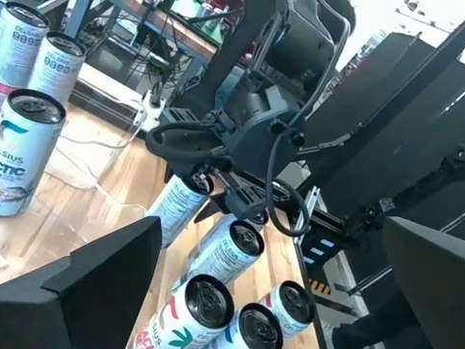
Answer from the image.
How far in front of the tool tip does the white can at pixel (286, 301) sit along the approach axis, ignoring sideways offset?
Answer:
I'd say 0.195m.
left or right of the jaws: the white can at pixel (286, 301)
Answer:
I'd say right.
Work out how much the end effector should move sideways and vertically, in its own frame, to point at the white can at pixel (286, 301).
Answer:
You'd move 0.033m right and 0.203m down.
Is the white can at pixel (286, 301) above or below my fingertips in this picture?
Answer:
In the picture, the white can at pixel (286, 301) is below the fingertips.
